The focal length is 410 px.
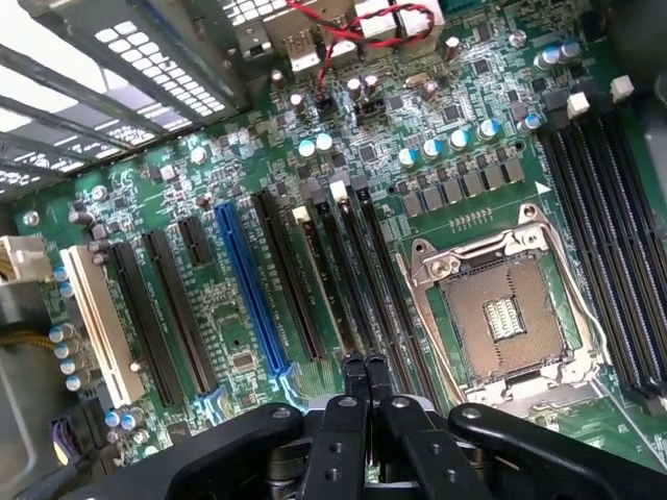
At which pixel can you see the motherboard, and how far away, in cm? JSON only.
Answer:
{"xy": [249, 314], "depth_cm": 20.6}

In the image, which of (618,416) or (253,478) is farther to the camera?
(618,416)

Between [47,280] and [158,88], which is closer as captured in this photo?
[158,88]

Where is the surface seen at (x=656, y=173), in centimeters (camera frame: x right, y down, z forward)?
(15.8, -4.0, 19.8)

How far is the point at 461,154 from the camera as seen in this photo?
8.04 inches

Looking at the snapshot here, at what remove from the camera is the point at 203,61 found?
0.511 feet

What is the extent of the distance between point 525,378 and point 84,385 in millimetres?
234

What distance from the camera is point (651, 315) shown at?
19.7cm

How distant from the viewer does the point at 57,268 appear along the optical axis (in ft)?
0.703

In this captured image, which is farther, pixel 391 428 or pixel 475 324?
pixel 475 324

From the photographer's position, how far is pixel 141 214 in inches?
8.60

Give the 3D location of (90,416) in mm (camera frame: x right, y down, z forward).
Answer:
(-128, 85, 214)

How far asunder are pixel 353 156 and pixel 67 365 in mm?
187

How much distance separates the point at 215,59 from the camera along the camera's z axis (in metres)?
0.170

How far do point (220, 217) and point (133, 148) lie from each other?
0.199 ft

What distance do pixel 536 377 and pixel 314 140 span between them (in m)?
0.164

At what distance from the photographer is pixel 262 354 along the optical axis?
217mm

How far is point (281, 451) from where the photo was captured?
0.098 meters
